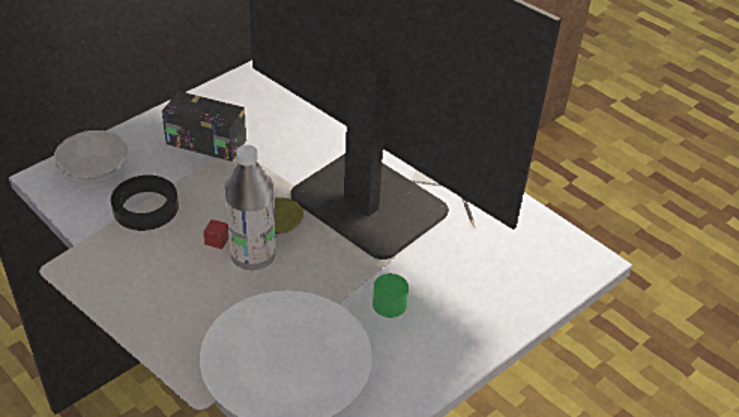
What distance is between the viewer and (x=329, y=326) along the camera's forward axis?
1379mm

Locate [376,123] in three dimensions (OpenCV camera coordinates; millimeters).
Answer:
(9, -123, 1424)

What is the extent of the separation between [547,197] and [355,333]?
164.2cm

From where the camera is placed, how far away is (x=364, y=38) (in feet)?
4.540

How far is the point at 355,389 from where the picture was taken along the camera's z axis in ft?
4.235

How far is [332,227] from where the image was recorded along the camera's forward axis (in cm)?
153.2

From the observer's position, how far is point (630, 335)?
2.530m

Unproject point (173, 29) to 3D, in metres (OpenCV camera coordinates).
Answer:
(-0.382, -0.351, 1.888)

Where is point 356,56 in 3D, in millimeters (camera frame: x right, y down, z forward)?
(-19, -217, 1396)

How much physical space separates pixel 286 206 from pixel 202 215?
0.447 ft

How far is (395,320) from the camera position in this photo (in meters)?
1.409

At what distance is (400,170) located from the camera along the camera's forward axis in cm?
165.1

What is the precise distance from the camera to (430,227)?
1.539 metres

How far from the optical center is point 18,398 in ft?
7.509

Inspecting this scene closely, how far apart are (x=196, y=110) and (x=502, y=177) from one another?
57.1 centimetres

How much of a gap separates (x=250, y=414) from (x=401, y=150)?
45.4cm
